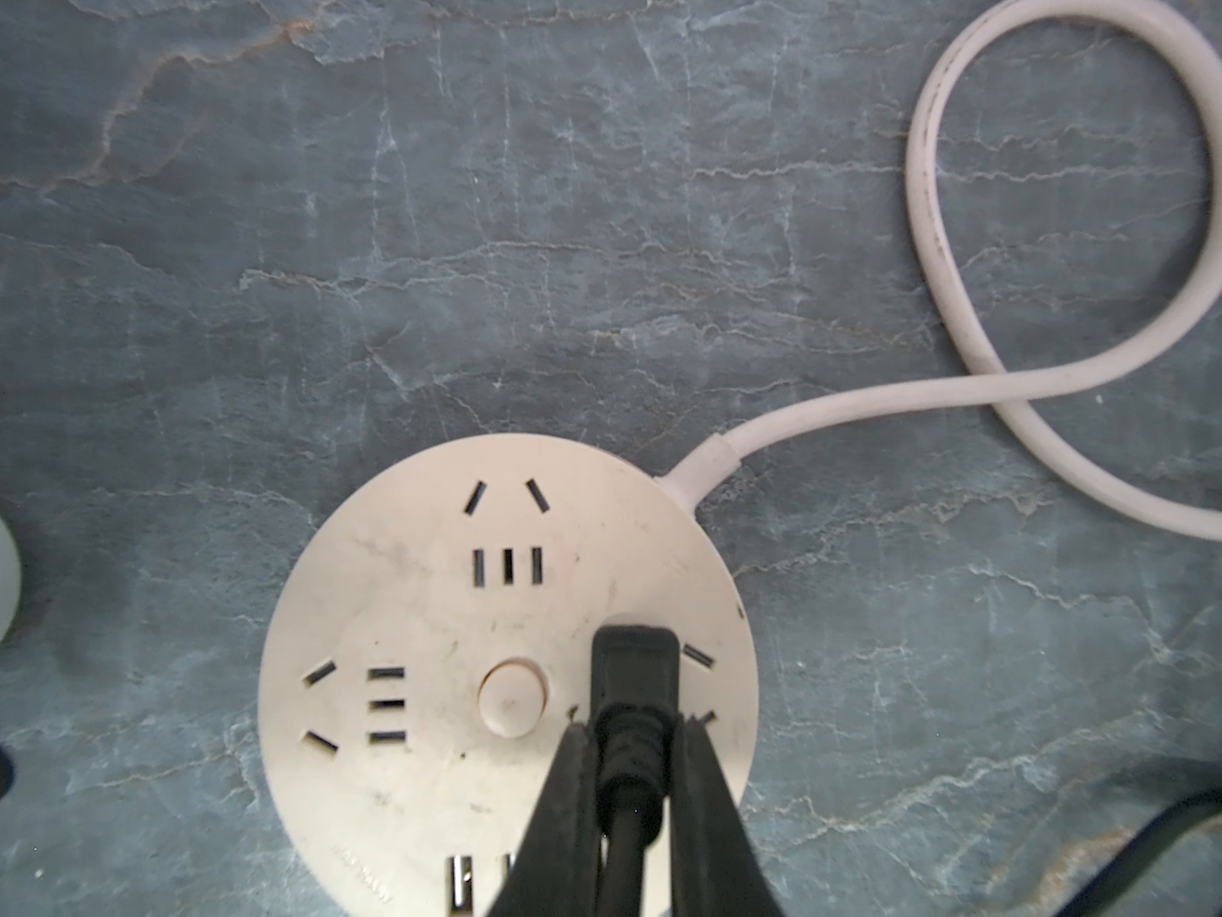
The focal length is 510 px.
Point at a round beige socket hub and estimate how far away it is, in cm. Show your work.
Pixel: (509, 542)
Edges: (265, 768), (721, 561)
Apparent span = √((721 - 265)² + (768 - 561)²) = 501 px
Physical span ≈ 10.6 cm
Depth = focal length · physical span / apparent span = 510 · 10.6 / 501 = 10.8 cm
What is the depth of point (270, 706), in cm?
11.0
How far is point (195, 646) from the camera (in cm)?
13.8
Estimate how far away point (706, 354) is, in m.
0.143
